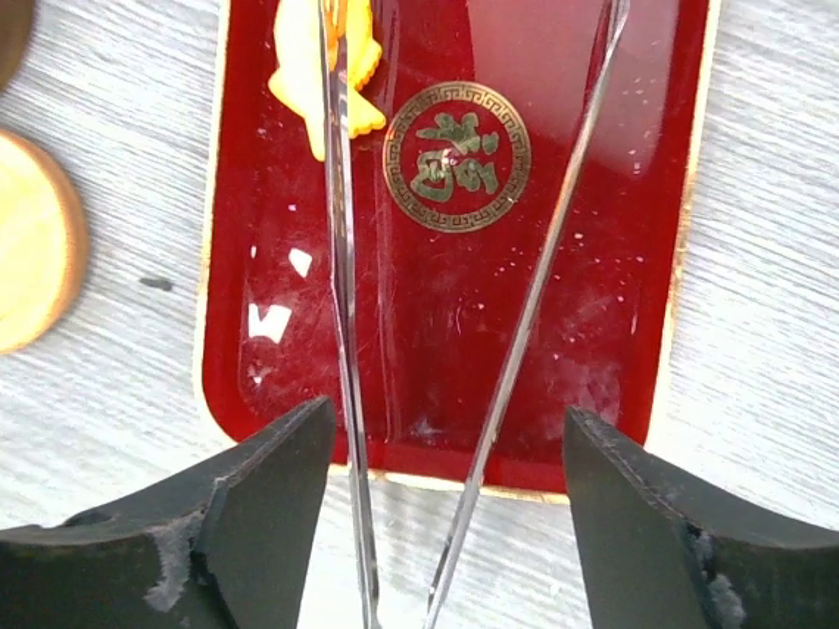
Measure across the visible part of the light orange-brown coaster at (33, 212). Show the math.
Real size ~ 7.4 cm
Edge pixels: (35, 146), (35, 339)
Size in the image = 339 - 146 = 193 px
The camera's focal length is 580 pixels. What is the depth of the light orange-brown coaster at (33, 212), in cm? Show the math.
Distance = focal length * real size / size in the image = 580 * 7.4 / 193 = 22.2 cm
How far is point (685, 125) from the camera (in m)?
0.199
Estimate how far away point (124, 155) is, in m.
0.227
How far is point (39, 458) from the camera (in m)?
0.240
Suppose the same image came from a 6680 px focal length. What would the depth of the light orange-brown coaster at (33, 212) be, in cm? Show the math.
Distance = focal length * real size / size in the image = 6680 * 7.4 / 193 = 256.1 cm
